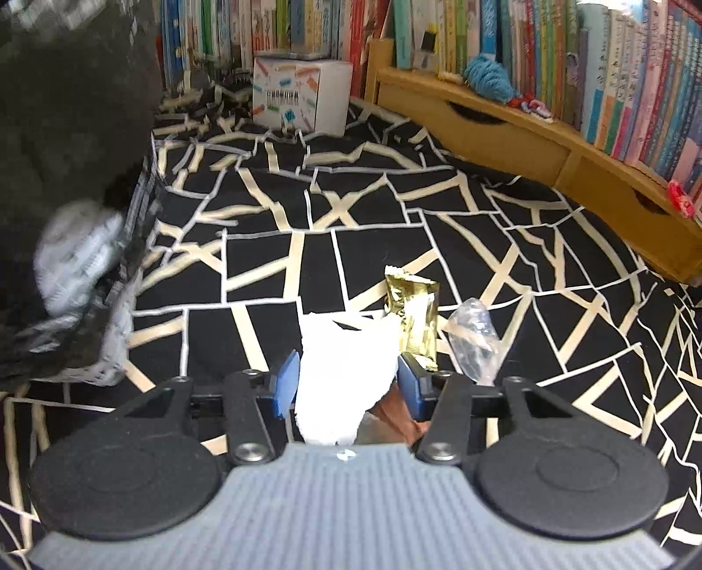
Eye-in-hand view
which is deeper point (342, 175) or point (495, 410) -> point (342, 175)
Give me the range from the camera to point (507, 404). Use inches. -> approximately 2.8 inches
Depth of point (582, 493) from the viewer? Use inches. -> approximately 1.4 inches
